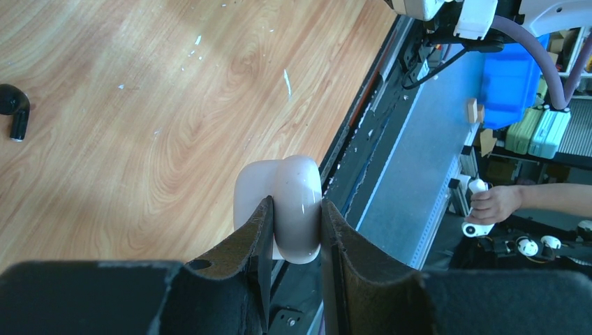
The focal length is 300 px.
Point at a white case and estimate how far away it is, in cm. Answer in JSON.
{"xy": [549, 132], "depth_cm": 333.6}
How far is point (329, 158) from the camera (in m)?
0.41
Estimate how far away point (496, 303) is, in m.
0.03
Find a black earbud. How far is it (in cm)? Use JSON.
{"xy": [15, 106], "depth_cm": 16.3}
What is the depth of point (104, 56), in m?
0.20
